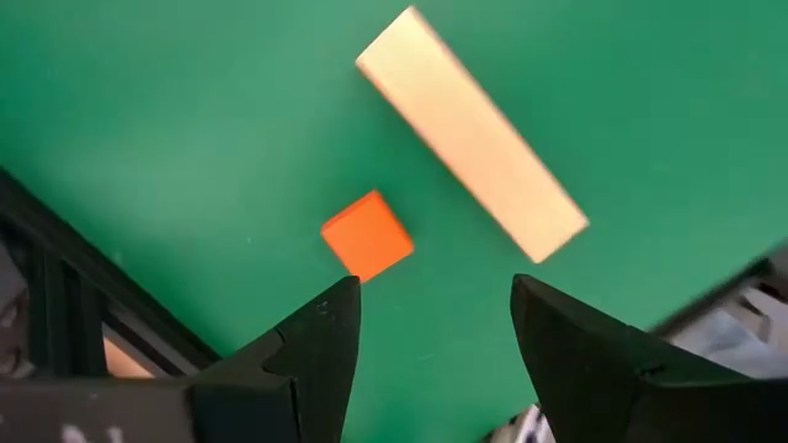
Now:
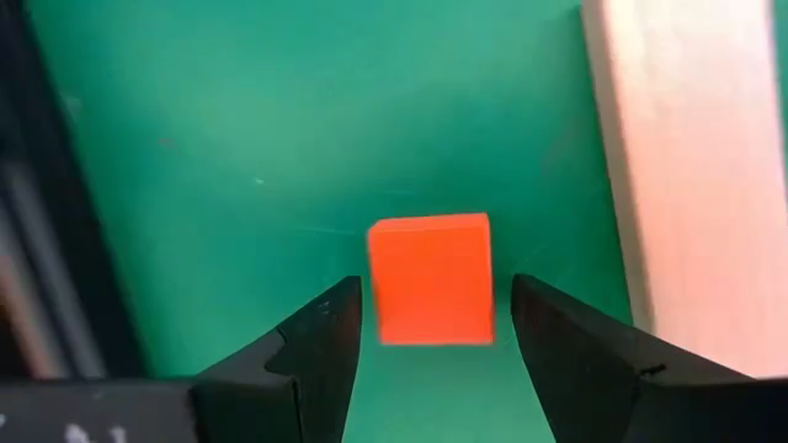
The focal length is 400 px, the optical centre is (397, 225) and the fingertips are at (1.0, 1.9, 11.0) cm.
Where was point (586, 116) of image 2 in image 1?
[395, 112]
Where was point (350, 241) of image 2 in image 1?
[316, 243]
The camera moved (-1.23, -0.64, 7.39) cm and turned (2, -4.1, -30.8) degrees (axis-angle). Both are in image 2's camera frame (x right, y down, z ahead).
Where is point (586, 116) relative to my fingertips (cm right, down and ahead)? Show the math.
Match in image 1: (395, 112)
Lens distortion: small
Corrected for the turn = (395, 112) rotated by (-2, 4.1, 30.8) degrees = (477, 148)
Disparity in x = 477 - 586 = -109 px
Pixels from centre = 477 - 397 = 80 px
Depth = (focal length × move right - pixels from centre × move ahead) / disparity = (400 × (-1.23) - 80 × 7.39) / (-109) = (-492 - 591.2) / (-109) = -1083.2 / (-109) = 9.9 cm
Right of the camera = (x - centre x) × depth / focal length = (586 - 397) × 9.9 / 400 = 4.7 cm
Down from the camera = (y - centre y) × depth / focal length = (116 - 225) × 9.9 / 400 = -2.7 cm
Offset = (right, down, depth) - fingertips = (4.7, -2.7, 9.9) - (1.0, 1.9, 11.0) = (3.7, -4.6, -1.1) cm
Would closing now pinch that exact spot? no
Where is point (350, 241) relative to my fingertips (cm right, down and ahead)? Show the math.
Match in image 1: (316, 243)
Lens distortion: small
Corrected for the turn = (316, 243) rotated by (-2, 4.1, 30.8) degrees = (343, 220)
Disparity in y = 220 - 241 = -21 px
Pixels from centre = 220 - 225 = -5 px
Depth = (focal length × move down - pixels from centre × move ahead) / disparity = (400 × (-0.64) - (-5) × 7.39) / (-21) = (-256 - (-36.95)) / (-21) = -219.05 / (-21) = 10.4 cm
Right of the camera = (x - centre x) × depth / focal length = (350 - 397) × 10.4 / 400 = -1.2 cm
Down from the camera = (y - centre y) × depth / focal length = (241 - 225) × 10.4 / 400 = 0.4 cm
Offset = (right, down, depth) - fingertips = (-1.2, 0.4, 10.4) - (1.0, 1.9, 11.0) = (-2.2, -1.5, -0.6) cm
Would closing now pinch that exact spot? maybe
